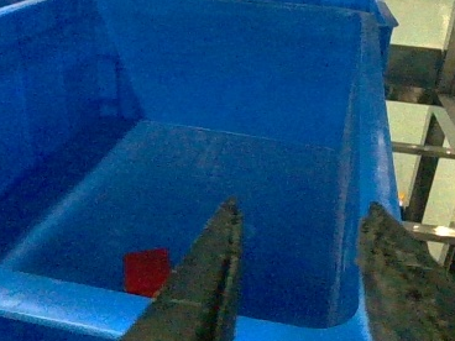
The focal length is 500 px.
### Fingertips to the blue box at [38, 141]: how far?
44.6 cm.

